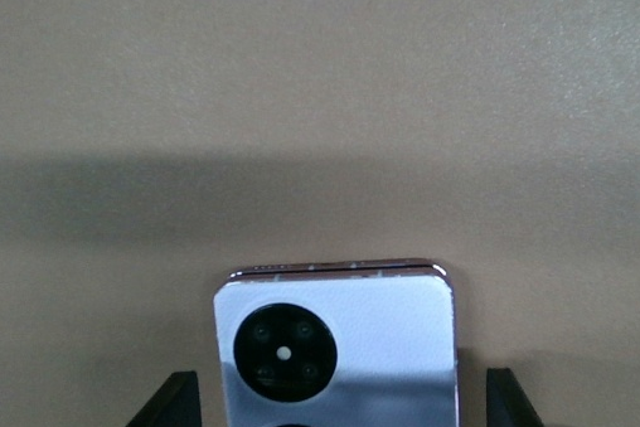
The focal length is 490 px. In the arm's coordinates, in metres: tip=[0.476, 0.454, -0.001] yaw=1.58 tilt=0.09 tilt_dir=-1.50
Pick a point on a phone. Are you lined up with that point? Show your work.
Phone: at (338, 368)
Spot straight below the gripper: (343, 379)
Offset right in the picture ≈ 0.001 m
Offset up in the picture ≈ 0.012 m
Picture right, in the arm's axes = (cos(yaw), sin(yaw)) = (cos(1.58), sin(1.58)) = (-0.009, 1.000)
Picture up, in the arm's axes = (-sin(yaw), cos(yaw)) = (-1.000, -0.009)
Move = offset right × picture right + offset up × picture up = 0.001 × (-0.009, 1.000) + 0.012 × (-1.000, -0.009) = (-0.012, 0.001) m
Goal = tip + move = (0.476, 0.454) + (-0.012, 0.001) = (0.464, 0.455) m
Length of the move = √((-0.012)² + 0.001²) = 0.012 m
Lined up (within 0.02 m)? 0.012 < 0.02, so yes
